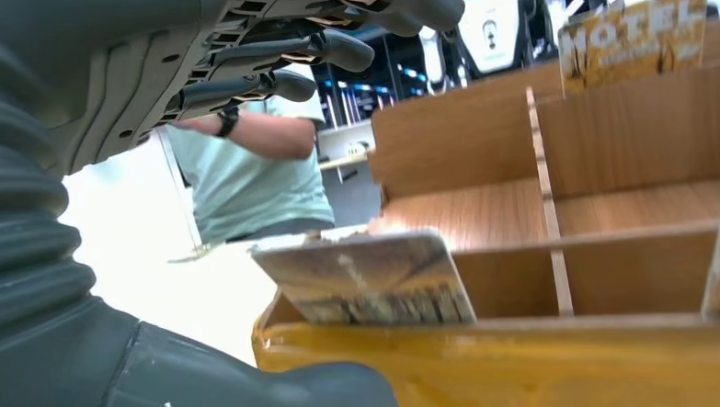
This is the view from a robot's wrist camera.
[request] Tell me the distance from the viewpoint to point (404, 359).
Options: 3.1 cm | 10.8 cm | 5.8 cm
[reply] 10.8 cm
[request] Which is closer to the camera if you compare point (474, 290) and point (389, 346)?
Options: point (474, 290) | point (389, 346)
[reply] point (389, 346)
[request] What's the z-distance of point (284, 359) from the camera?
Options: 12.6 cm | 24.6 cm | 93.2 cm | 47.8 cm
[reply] 12.6 cm
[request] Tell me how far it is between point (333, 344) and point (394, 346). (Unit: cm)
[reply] 2.0 cm
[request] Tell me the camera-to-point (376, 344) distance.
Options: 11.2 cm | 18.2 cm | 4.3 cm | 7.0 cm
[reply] 11.2 cm
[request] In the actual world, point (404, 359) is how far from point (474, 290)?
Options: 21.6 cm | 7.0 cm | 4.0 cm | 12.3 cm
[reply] 4.0 cm
